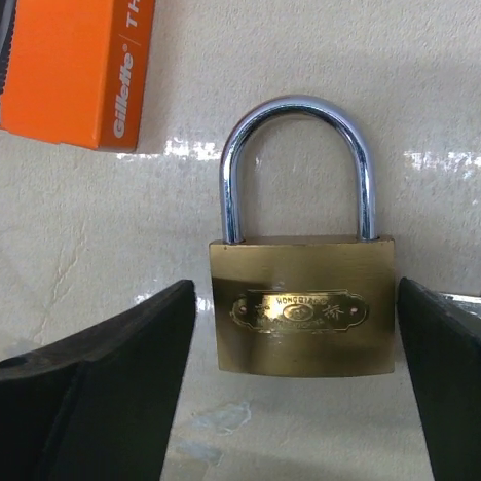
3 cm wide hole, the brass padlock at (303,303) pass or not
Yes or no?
No

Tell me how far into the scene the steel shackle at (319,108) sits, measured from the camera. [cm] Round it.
Approximately 14 cm

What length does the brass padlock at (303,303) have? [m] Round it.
Approximately 0.10 m

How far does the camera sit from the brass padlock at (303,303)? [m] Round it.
Approximately 0.14 m

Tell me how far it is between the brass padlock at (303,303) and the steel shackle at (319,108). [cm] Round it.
Approximately 7 cm

